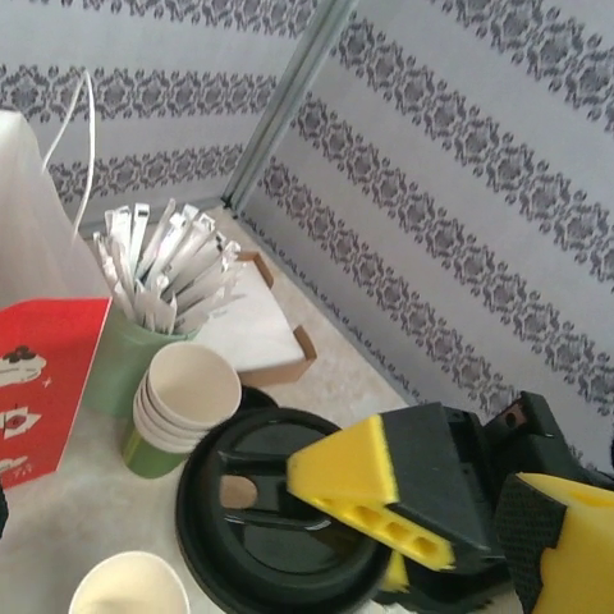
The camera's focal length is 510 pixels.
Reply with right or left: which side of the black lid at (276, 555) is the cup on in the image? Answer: left
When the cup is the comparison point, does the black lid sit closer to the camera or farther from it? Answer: closer
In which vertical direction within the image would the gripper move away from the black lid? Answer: up
